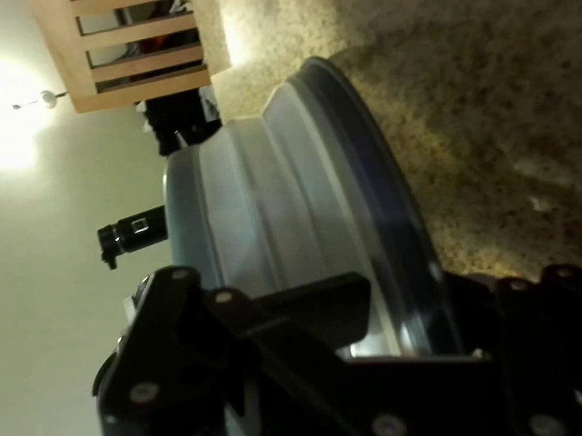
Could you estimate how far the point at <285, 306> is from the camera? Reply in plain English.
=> 11.7 cm from the camera.
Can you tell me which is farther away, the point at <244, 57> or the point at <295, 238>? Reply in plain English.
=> The point at <244, 57>.
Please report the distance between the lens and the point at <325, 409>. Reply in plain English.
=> Maybe 7.7 cm.
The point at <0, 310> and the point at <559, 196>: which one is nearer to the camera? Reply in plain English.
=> The point at <559, 196>, I think.
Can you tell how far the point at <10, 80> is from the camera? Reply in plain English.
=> It's roughly 337.2 cm from the lens.
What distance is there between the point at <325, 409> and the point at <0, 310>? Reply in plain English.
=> I'd say 174.4 cm.
